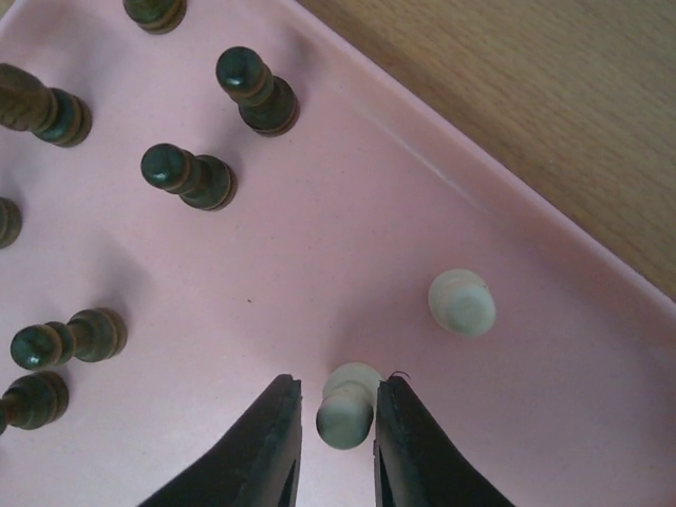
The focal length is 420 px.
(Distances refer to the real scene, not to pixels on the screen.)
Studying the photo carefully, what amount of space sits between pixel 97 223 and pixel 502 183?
4.59 inches

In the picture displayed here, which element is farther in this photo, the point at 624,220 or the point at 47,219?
the point at 47,219

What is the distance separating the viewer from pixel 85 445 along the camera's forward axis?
12.4 cm

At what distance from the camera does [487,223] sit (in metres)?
0.107

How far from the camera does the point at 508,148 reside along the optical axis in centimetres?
10.9

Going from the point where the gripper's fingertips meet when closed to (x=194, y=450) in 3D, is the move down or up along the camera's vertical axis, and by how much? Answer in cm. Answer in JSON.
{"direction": "down", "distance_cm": 2.3}

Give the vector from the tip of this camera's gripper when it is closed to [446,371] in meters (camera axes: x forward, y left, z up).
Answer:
(0.012, -0.027, 0.003)

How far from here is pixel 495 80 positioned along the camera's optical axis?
110mm

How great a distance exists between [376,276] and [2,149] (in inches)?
4.98

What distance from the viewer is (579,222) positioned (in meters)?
0.106

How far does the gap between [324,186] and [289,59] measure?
3.8cm

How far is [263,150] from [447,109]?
5.2 centimetres

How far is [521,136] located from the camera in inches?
4.28

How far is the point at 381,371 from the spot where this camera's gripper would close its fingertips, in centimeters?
1.9

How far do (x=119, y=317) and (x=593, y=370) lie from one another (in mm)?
131

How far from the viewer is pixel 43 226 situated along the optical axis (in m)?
0.129

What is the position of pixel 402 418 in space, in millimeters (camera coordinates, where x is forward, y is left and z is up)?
(68, -11, -27)

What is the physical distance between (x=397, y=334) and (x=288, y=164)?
5.6 centimetres

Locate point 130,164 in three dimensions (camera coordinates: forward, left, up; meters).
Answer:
(0.124, 0.063, 0.027)

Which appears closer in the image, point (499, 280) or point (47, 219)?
point (499, 280)

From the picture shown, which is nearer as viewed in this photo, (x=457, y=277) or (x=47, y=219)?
(x=457, y=277)

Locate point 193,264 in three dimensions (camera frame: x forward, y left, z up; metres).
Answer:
(0.120, 0.042, -0.003)

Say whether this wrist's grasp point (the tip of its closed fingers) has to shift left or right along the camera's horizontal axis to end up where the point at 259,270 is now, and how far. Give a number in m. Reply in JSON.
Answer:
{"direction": "left", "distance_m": 0.023}

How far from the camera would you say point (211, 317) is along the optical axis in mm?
119

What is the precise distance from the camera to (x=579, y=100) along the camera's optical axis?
0.350 feet
